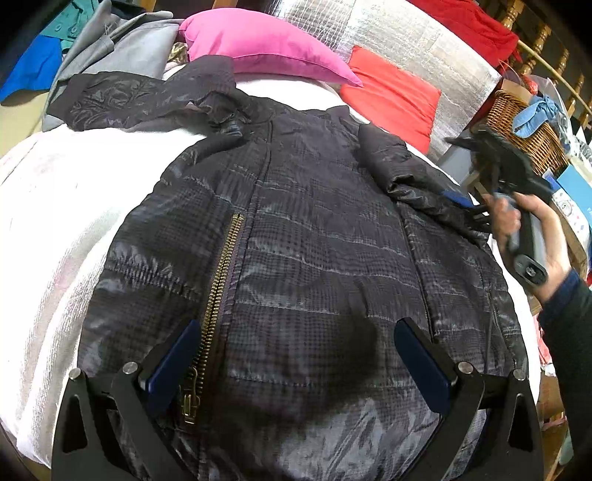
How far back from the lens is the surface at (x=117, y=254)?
around 11.1cm

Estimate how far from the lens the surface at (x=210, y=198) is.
around 15.8cm

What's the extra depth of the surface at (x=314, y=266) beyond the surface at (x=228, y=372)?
around 6.3cm

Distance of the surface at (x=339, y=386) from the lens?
around 10.0cm

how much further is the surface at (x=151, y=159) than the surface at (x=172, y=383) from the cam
around 12.2cm

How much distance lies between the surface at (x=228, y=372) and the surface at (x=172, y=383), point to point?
around 3.2cm

